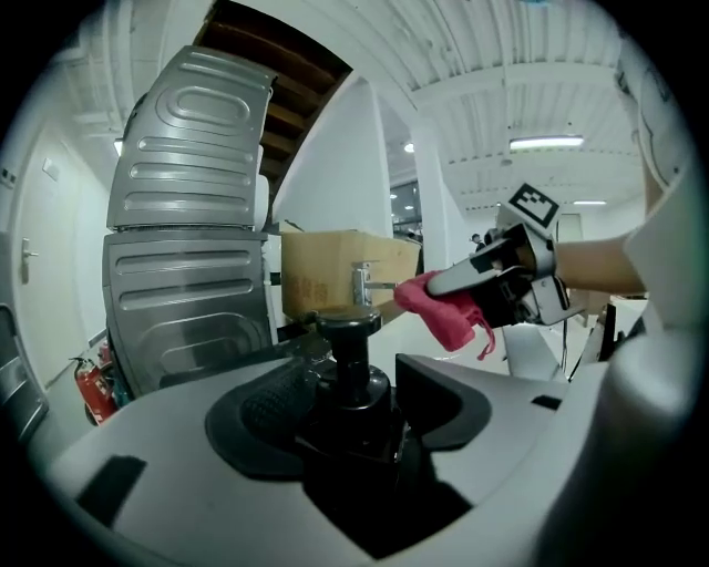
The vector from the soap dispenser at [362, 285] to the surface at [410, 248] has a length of 0.42 m.
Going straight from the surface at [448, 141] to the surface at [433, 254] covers 2.05 m.
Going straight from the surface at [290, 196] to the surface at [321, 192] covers 0.58 m.
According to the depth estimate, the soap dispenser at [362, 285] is 0.47 m from the camera.
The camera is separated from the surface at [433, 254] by 1.67 m.
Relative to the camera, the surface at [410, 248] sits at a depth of 0.77 m.
